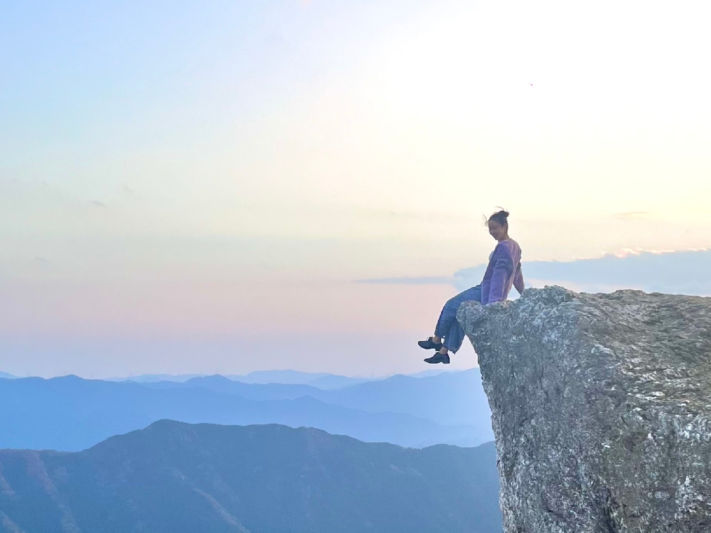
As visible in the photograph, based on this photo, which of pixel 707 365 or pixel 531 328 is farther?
pixel 531 328

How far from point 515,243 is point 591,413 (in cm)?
574

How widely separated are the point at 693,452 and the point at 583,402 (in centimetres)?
203

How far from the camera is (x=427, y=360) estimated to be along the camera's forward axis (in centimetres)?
1730

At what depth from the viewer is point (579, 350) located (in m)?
11.4

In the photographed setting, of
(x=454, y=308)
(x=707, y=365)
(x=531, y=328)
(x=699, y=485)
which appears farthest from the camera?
(x=454, y=308)

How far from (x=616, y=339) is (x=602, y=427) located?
1622mm

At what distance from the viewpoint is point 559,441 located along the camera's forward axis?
11463mm

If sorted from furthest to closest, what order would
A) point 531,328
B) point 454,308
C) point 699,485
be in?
point 454,308 → point 531,328 → point 699,485

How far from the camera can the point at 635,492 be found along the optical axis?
991 cm

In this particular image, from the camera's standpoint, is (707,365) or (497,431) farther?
(497,431)

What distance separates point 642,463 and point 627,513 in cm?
79

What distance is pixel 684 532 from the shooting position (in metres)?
9.29

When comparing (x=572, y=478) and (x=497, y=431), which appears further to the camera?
(x=497, y=431)

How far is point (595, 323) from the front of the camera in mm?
11765

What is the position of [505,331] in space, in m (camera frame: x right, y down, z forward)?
(2.85, 1.23, 13.56)

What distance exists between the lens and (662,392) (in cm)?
1016

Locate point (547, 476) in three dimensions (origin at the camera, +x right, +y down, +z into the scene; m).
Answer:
(3.16, 3.43, 11.72)

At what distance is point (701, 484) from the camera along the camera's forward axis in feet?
29.8

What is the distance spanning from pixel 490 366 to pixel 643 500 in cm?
461

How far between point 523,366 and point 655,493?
11.8 feet

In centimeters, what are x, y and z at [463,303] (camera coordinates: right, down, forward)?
(235, 80, 1557)

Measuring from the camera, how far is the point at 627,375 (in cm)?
1062
